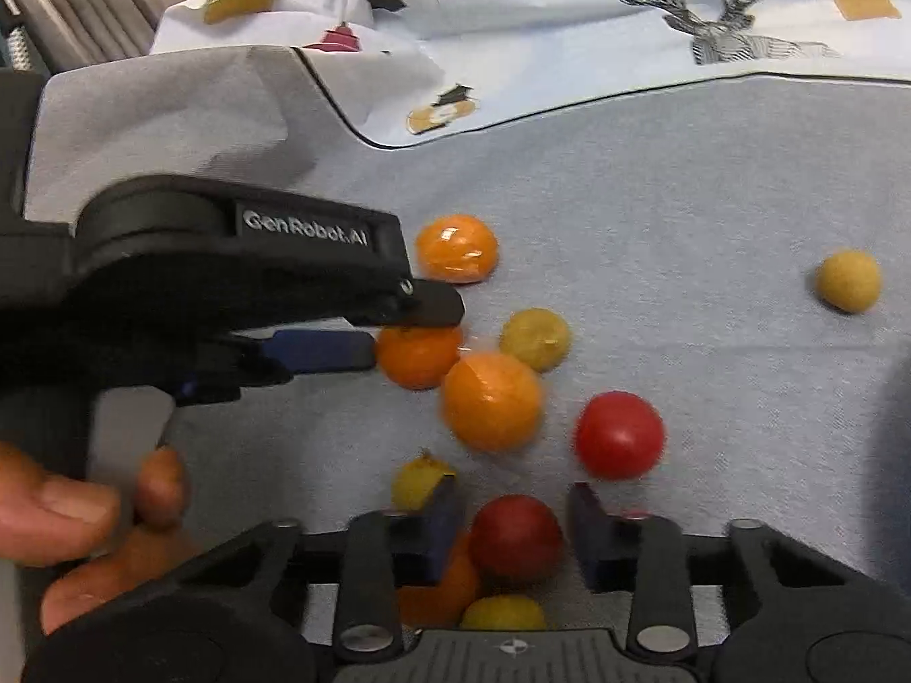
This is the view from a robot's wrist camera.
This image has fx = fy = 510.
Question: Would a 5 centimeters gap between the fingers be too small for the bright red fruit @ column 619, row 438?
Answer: No.

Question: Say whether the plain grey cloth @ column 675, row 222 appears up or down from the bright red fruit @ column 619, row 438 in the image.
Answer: Up.

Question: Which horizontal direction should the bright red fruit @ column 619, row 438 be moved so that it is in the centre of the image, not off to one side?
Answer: Left.

